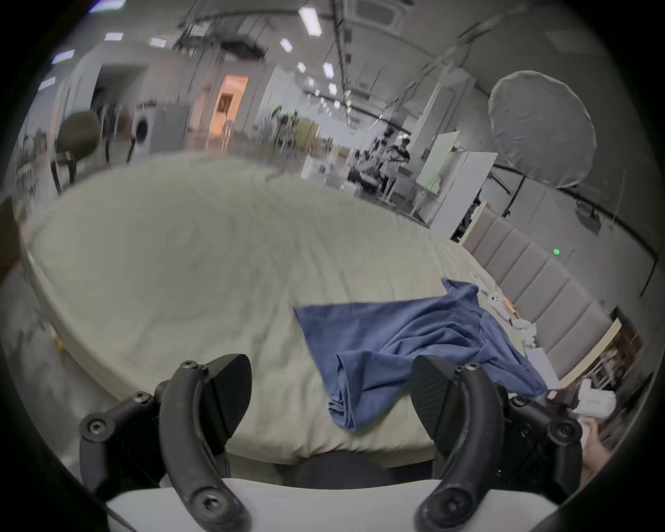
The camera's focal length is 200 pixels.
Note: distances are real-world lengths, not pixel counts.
Let me check the distance from pixel (422, 280) to pixel (298, 358). Round it. Tell me briefly.
approx 0.49 m
Let me check the distance from pixel (257, 357) to pixel (382, 423). Round it. Tell me briefly.
approx 0.19 m
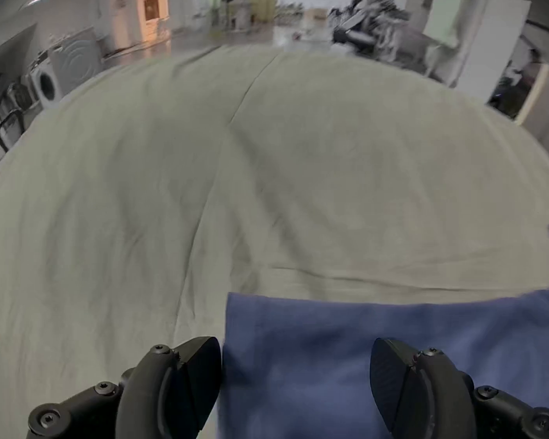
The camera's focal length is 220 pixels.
Let me check the distance from pixel (402, 207) to pixel (115, 216). Round it. Tell me briefly.
approx 0.21 m
Let me check the distance from pixel (372, 118) to pixel (248, 58). Round it. Tell me briefly.
approx 0.27 m
